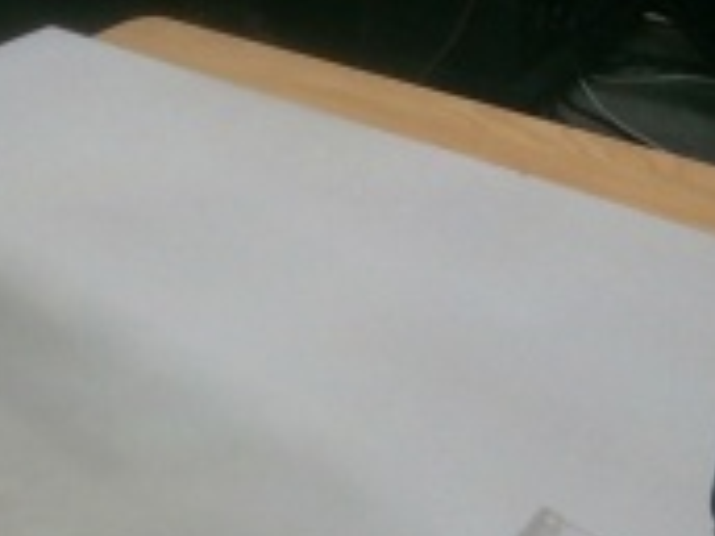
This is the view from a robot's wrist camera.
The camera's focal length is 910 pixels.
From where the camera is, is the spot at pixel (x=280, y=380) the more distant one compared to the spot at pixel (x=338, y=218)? No.
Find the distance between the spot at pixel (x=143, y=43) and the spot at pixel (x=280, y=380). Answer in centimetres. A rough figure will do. 42 cm.
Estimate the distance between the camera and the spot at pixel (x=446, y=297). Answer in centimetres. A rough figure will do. 40 cm.
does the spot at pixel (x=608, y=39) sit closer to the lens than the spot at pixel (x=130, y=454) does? No.
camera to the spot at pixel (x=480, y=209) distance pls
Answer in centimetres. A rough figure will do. 45 cm.
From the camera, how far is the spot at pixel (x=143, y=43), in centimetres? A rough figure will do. 68 cm.
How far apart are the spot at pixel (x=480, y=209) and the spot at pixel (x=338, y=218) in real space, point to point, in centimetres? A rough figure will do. 7 cm.
